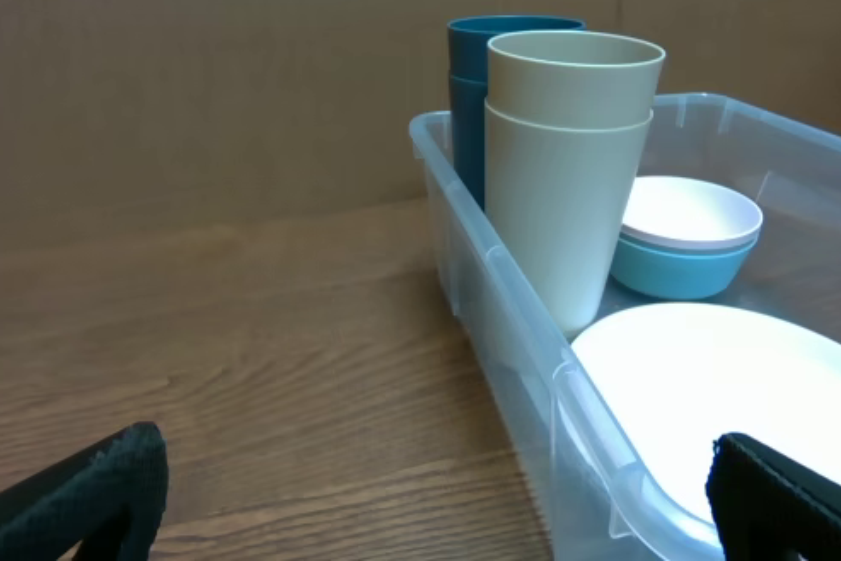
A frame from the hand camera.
which direction should the robot hand go, and how much, to face the blue cup at x=471, y=31 straight on -> 0.7 inches right / 1.8 inches up
find the forward offset of the blue cup at x=471, y=31 from the fingertips along the approach axis -> 11.8 inches
Along the gripper's forward direction, how far do the fingertips have left to the white plate at x=703, y=370? -> 7.8 inches
gripper has to go right for the white plate at x=703, y=370? (Y/N) -> Y
